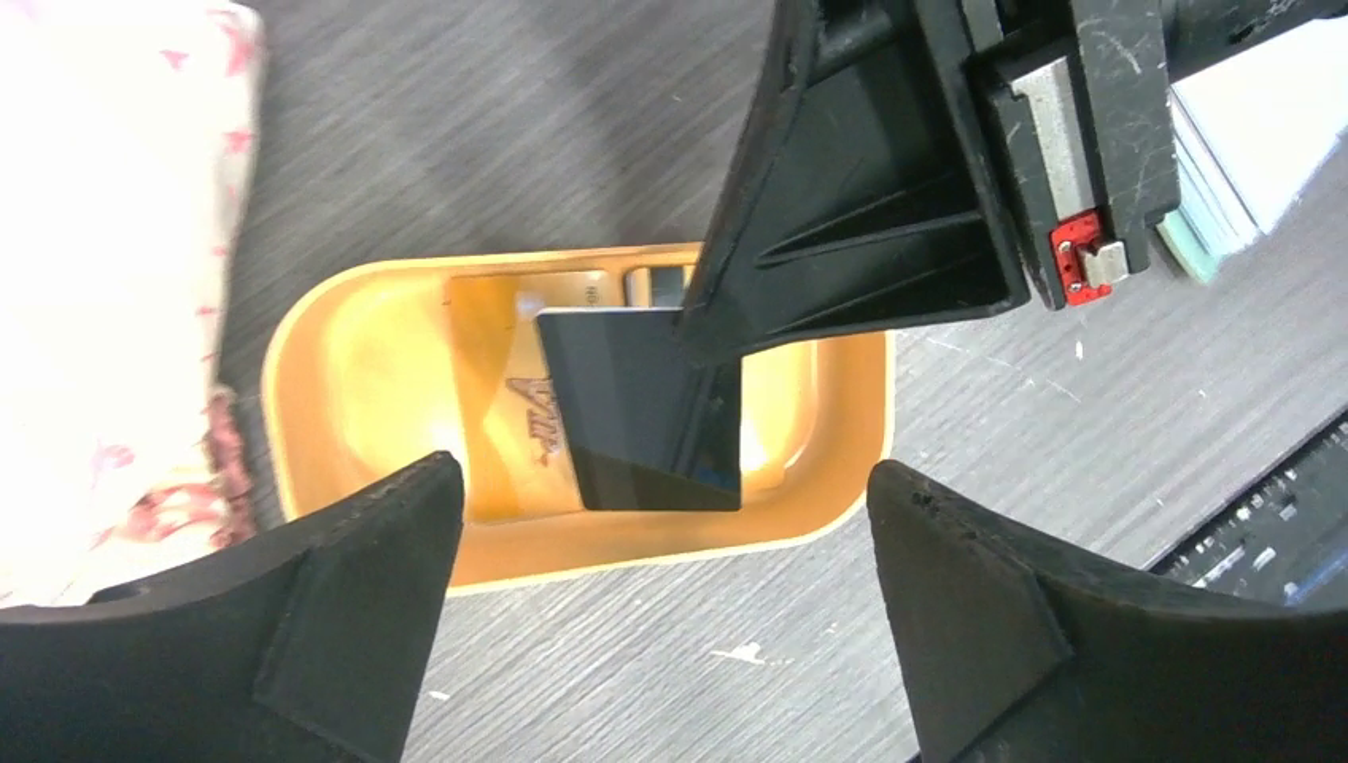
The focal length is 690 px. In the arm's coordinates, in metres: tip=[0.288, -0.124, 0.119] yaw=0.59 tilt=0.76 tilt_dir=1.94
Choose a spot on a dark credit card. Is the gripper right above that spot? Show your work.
Dark credit card: pixel (636, 412)
Going straight down, the gripper lands at: (629, 423)
Error right in the picture ≈ 0.002 m
Error up in the picture ≈ 0.003 m
Picture right, in the arm's axes = (cos(yaw), sin(yaw)) = (cos(0.59), sin(0.59)) = (0.831, 0.556)
Picture up, in the arm's axes = (-sin(yaw), cos(yaw)) = (-0.556, 0.831)
Move = error right * picture right + error up * picture up = 0.002 * (0.831, 0.556) + 0.003 * (-0.556, 0.831) = (0.000, 0.004) m
Goal = tip + move = (0.288, -0.124) + (0.000, 0.004) = (0.288, -0.120) m
Length of the move = sqrt(0.000^2 + 0.004^2) = 0.004 m
Lined up (within 0.02 m)? 0.004 < 0.02, so yes
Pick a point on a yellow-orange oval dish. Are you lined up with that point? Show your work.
Yellow-orange oval dish: pixel (317, 364)
Going straight down, the gripper lands at: (629, 423)
Error right in the picture ≈ -0.093 m
Error up in the picture ≈ 0.015 m
Picture right, in the arm's axes = (cos(yaw), sin(yaw)) = (cos(0.59), sin(0.59)) = (0.831, 0.556)
Picture up, in the arm's axes = (-sin(yaw), cos(yaw)) = (-0.556, 0.831)
Move = error right * picture right + error up * picture up = -0.093 * (0.831, 0.556) + 0.015 * (-0.556, 0.831) = (-0.086, -0.039) m
Goal = tip + move = (0.288, -0.124) + (-0.086, -0.039) = (0.202, -0.163) m
Length of the move = sqrt((-0.086)^2 + (-0.039)^2) = 0.094 m
Lined up (within 0.02 m)? 0.094 >= 0.02, so no
